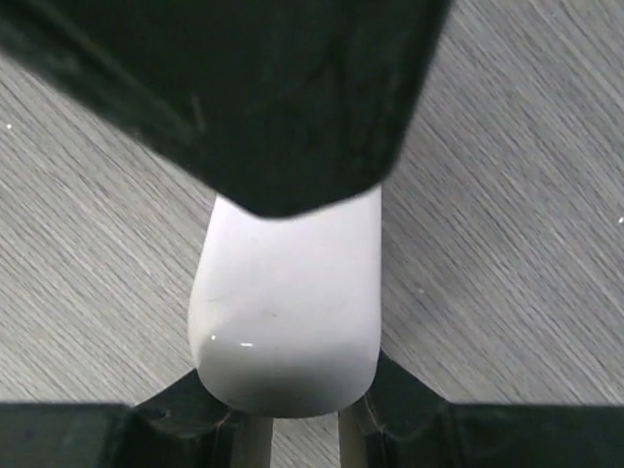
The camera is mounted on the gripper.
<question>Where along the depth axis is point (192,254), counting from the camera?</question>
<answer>6.5 in.</answer>
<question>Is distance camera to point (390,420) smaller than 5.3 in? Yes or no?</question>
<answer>Yes.</answer>
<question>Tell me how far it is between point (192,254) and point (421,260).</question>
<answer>2.9 in.</answer>
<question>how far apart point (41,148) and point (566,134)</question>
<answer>6.6 in.</answer>
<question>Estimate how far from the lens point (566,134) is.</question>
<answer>6.5 in.</answer>
